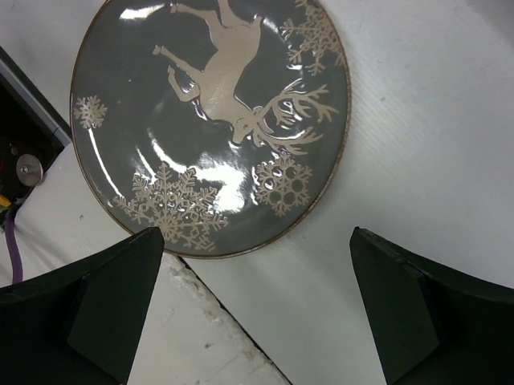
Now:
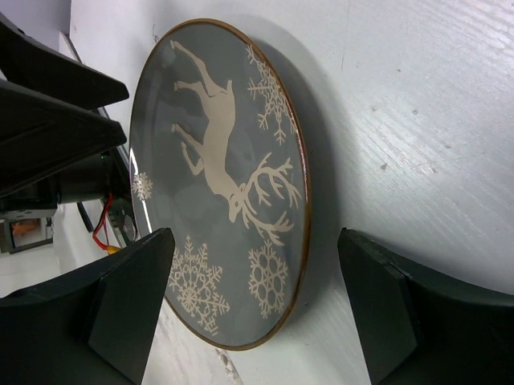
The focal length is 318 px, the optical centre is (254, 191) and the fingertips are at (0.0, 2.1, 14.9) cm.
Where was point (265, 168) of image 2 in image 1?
[290, 94]
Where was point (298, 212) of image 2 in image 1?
[331, 124]
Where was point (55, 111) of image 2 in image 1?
out of view
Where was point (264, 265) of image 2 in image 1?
[278, 175]
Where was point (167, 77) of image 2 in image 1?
out of view
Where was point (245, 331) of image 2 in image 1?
[253, 235]
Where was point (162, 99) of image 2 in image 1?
[145, 19]
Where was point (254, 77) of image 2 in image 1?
[295, 18]
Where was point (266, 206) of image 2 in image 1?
[286, 125]
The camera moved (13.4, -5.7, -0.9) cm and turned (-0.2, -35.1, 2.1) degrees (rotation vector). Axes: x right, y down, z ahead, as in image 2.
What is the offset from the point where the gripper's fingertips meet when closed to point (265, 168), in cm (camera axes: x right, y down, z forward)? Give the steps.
Match in image 1: (290, 94)
Lens distortion: small
Corrected for the turn = (290, 94) rotated by (0.2, 35.1, -2.1) degrees = (530, 55)
Parallax in x = 530 - 265 = 265 px
Pixels from centre = 530 - 254 = 276 px
Depth = (focal length * move right - pixels from centre * move ahead) / parallax = (318 * 13.4 - 276 * (-0.9)) / 265 = (4261.2 - (-248.4)) / 265 = 4509.6 / 265 = 17.0 cm
Right of the camera = (x - centre x) * depth / focal length = (265 - 254) * 17.0 / 318 = 0.6 cm
Down from the camera = (y - centre y) * depth / focal length = (168 - 191) * 17.0 / 318 = -1.2 cm
From the fingertips = (right, down, depth) - fingertips = (0.6, -1.2, 17.0) - (0.0, 2.1, 14.9) = (0.6, -3.3, 2.1) cm
Between the fingers? no
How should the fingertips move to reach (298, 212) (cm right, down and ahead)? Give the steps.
Match in image 1: (331, 124)
Lens distortion: small
Corrected for the turn = (331, 124) rotated by (0.2, 35.1, -2.1) degrees = (612, 82)
Parallax in x = 612 - 298 = 314 px
Pixels from centre = 612 - 254 = 358 px
Depth = (focal length * move right - pixels from centre * move ahead) / parallax = (318 * 13.4 - 358 * (-0.9)) / 314 = (4261.2 - (-322.2)) / 314 = 4583.4 / 314 = 14.6 cm
Right of the camera = (x - centre x) * depth / focal length = (298 - 254) * 14.6 / 318 = 2.0 cm
Down from the camera = (y - centre y) * depth / focal length = (212 - 191) * 14.6 / 318 = 1.0 cm
From the fingertips = (right, down, depth) - fingertips = (2.0, 1.0, 14.6) - (0.0, 2.1, 14.9) = (2.0, -1.1, -0.3) cm
Between the fingers? maybe
